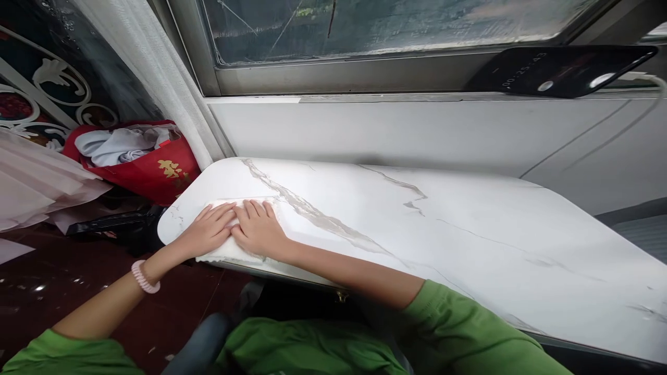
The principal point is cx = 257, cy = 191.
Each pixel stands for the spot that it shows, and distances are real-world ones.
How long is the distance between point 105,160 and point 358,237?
576 mm

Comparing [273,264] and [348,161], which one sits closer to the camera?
[273,264]

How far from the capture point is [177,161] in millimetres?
443

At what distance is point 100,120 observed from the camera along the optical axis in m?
0.447

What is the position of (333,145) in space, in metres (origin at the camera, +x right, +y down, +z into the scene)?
(0.209, -0.169, 0.459)

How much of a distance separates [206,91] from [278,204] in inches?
20.76

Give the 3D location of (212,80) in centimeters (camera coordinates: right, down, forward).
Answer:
(-13.2, -42.8, 48.4)

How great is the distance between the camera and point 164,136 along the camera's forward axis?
477mm

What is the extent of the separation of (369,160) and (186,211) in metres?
0.516

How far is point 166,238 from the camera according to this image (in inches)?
13.43

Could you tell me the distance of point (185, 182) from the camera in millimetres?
507

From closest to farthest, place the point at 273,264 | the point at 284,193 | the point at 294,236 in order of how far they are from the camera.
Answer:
the point at 273,264
the point at 294,236
the point at 284,193

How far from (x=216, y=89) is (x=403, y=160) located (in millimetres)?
601

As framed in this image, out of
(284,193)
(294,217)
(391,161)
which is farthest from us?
(391,161)

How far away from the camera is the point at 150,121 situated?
489 millimetres

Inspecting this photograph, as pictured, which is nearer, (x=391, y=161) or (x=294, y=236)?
(x=294, y=236)

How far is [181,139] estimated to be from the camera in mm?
423

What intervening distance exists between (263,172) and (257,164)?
0.054 metres

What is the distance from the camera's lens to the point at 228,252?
28.0 cm

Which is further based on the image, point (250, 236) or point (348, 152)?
point (348, 152)

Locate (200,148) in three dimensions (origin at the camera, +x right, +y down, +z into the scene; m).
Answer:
(-0.165, -0.165, 0.482)

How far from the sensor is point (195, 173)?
511 millimetres

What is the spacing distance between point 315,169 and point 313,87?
11.33 inches
